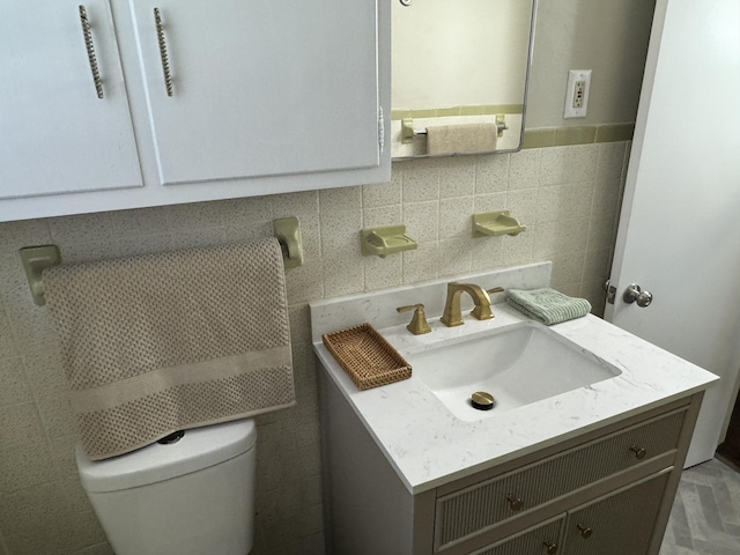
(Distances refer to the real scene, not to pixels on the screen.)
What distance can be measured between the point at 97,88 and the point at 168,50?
11 centimetres

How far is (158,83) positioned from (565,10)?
3.37 ft

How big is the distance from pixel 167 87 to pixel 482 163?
808 mm

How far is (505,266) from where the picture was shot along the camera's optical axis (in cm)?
141

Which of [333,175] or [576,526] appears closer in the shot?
[333,175]

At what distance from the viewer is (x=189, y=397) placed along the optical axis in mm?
996

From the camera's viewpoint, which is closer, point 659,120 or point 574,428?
point 574,428

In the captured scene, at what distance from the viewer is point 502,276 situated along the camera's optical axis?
54.7 inches

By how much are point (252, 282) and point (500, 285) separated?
0.74 metres

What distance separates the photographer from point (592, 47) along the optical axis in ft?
4.22

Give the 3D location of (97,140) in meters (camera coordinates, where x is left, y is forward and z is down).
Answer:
(0.40, 0.71, -0.20)

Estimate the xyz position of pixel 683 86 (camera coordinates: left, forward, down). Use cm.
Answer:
(-84, 129, -51)

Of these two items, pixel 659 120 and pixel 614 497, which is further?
pixel 659 120

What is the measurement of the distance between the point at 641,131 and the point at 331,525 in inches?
55.7

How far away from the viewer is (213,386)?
1009mm

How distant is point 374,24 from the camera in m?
0.81

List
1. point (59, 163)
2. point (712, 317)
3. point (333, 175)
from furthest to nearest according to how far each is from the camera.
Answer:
point (712, 317) → point (333, 175) → point (59, 163)

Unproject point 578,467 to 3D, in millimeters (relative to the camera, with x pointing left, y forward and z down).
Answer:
(-430, 995, 392)

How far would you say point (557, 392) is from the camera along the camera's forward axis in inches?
46.8

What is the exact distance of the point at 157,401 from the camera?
961mm

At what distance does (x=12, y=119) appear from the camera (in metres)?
0.66

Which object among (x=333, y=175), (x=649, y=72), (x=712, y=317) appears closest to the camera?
(x=333, y=175)

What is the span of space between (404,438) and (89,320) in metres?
0.61
